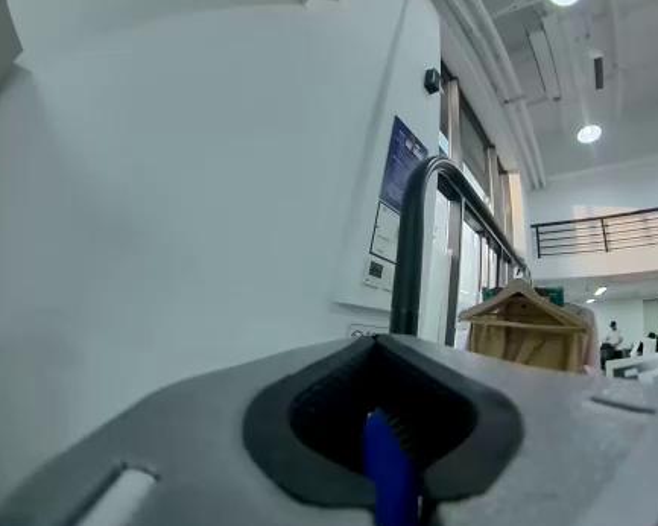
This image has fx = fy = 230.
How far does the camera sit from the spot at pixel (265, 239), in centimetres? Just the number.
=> 59.8
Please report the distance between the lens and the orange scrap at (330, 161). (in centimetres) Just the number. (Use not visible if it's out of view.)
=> not visible
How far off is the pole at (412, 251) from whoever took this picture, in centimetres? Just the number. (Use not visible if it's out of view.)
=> 19.5
